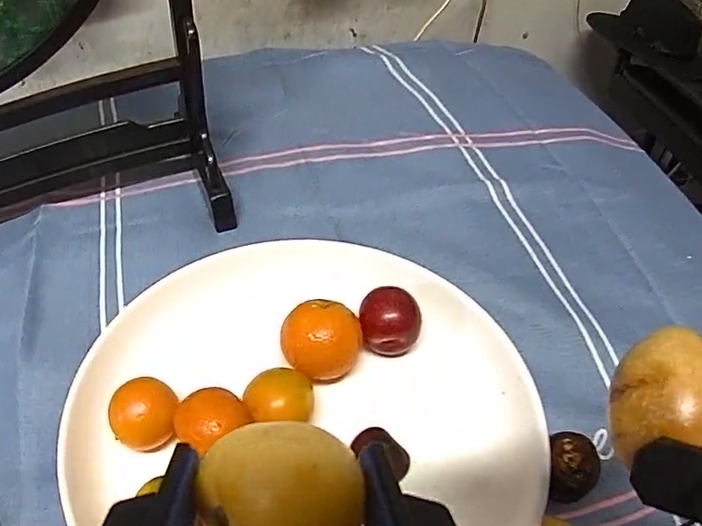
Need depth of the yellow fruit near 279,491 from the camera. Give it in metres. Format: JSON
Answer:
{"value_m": 0.098}
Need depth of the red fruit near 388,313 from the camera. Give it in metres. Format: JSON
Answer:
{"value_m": 0.290}
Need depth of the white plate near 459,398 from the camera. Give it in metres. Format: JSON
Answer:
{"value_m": 0.289}
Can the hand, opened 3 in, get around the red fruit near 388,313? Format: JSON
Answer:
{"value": true}
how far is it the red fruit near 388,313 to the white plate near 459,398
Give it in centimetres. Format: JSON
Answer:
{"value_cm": 6.5}
